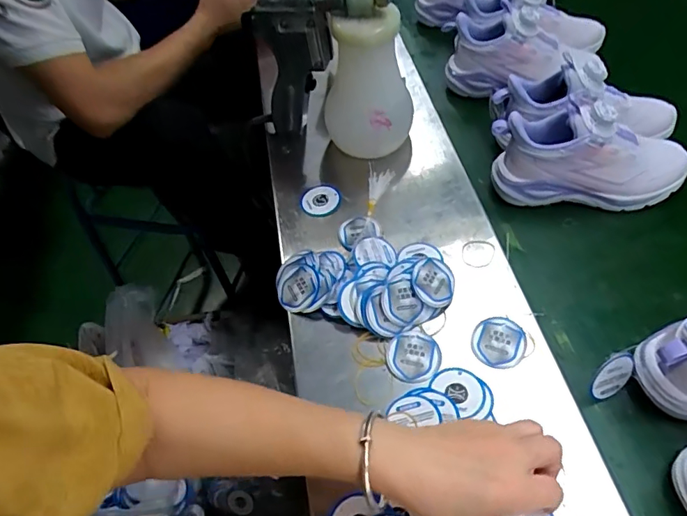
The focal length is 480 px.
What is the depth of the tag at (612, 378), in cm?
42.7
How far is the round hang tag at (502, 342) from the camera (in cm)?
45.2
